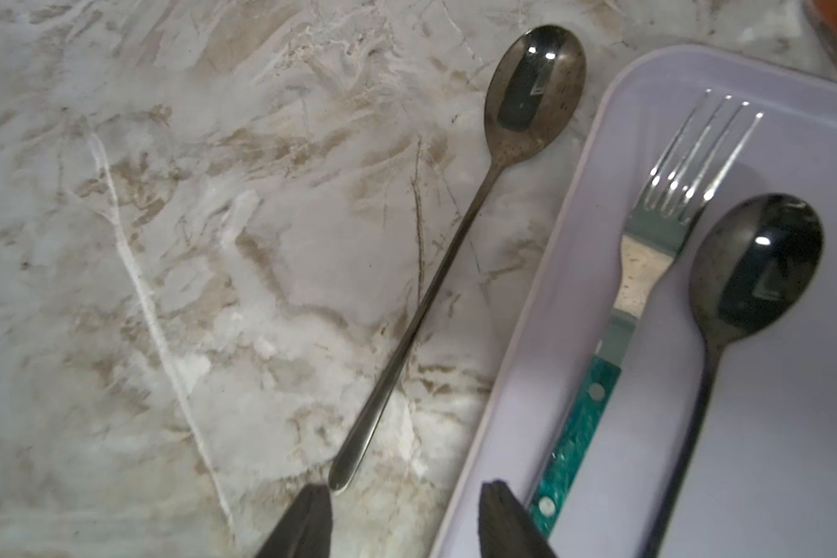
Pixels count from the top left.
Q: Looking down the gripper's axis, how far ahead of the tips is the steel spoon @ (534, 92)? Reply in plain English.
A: The remaining forward travel before the fingers are even with the steel spoon @ (534, 92) is 124 millimetres.
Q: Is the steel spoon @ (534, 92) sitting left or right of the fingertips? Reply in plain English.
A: From the hand's current position, the steel spoon @ (534, 92) is to the right.
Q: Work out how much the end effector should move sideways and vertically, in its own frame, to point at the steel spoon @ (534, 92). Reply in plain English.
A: The sideways and vertical offset from the gripper's axis to the steel spoon @ (534, 92) is 52 millimetres right and 75 millimetres up.
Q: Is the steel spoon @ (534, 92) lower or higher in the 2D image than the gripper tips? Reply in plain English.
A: The steel spoon @ (534, 92) is higher in the 2D image.
